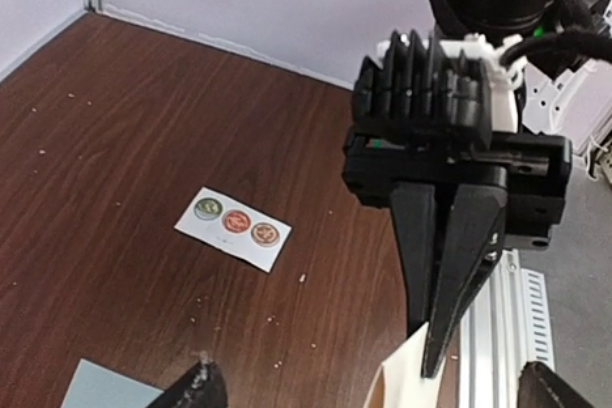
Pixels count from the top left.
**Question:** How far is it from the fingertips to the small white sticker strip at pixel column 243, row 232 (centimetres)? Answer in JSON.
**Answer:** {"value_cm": 39.8}

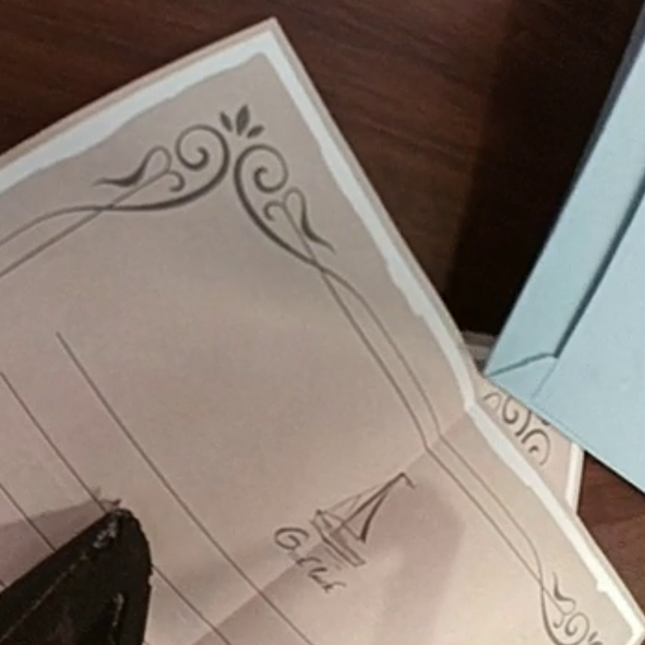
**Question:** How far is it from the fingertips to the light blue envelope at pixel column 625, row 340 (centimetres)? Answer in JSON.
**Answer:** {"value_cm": 9.6}

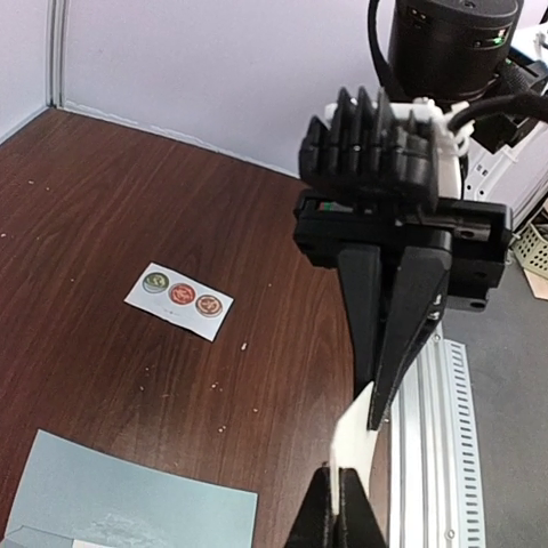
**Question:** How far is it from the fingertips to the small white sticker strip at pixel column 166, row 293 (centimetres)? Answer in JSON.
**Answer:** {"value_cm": 38.4}

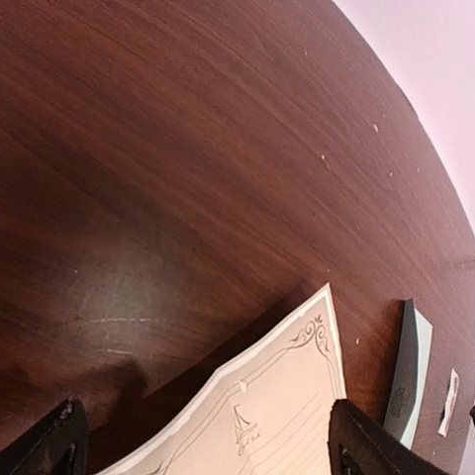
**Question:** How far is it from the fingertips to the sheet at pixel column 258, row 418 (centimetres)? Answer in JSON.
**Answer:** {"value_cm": 8.9}

